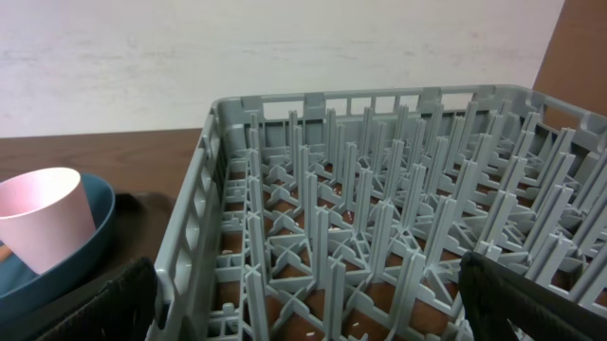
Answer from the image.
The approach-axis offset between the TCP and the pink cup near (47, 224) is 13.8 cm.
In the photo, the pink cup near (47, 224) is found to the left of the gripper.
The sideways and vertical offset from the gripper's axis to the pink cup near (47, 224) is 21.1 cm left and 7.5 cm down.
